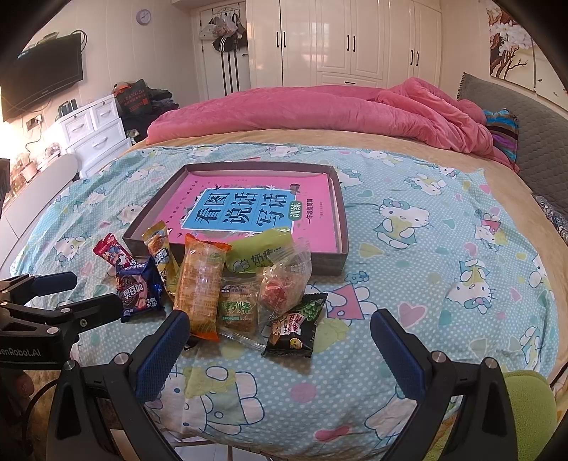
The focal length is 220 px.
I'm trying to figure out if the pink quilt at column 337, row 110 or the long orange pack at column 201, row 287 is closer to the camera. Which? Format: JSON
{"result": "long orange pack"}

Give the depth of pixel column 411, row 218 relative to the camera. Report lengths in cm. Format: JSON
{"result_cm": 30.7}

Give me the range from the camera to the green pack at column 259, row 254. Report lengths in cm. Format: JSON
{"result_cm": 22.4}

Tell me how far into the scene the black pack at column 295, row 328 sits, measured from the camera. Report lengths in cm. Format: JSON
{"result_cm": 17.8}

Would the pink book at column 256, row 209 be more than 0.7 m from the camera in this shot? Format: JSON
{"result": false}

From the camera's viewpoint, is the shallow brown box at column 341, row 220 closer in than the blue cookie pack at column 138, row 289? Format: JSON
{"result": false}

